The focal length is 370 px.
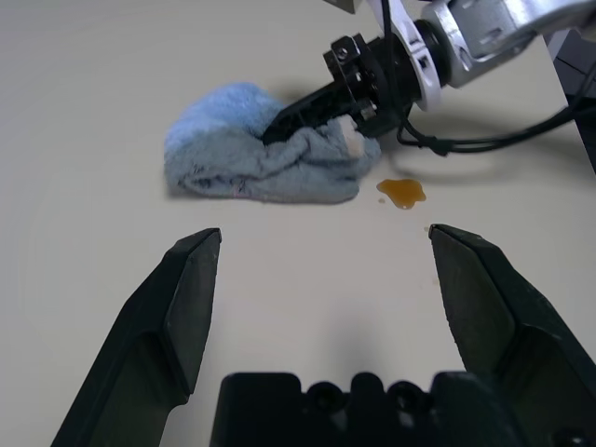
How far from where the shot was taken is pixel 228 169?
0.252 m

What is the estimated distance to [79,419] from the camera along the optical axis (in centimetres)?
6.0

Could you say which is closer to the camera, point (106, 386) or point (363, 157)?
point (106, 386)

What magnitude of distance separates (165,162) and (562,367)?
249 mm

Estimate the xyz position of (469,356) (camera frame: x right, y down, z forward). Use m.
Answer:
(0.044, 0.034, 0.094)

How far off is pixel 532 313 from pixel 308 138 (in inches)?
7.99

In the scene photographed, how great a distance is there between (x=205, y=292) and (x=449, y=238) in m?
0.073

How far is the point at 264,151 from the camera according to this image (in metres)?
0.266

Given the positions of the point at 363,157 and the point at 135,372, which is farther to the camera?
the point at 363,157

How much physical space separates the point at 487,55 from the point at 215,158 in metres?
0.190

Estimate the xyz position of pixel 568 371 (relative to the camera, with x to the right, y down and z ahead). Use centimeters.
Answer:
(5.0, 2.7, 6.7)

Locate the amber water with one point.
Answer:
(402, 193)

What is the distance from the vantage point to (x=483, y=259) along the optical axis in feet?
0.303

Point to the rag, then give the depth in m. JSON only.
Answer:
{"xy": [265, 149], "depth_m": 0.267}

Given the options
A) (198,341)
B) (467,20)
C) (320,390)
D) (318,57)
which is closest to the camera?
(320,390)

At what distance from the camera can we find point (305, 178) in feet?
0.842

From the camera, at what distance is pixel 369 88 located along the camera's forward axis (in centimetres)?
24.6

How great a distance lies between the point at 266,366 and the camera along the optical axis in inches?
6.73

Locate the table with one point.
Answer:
(94,74)

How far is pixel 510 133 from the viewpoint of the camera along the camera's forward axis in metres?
0.337
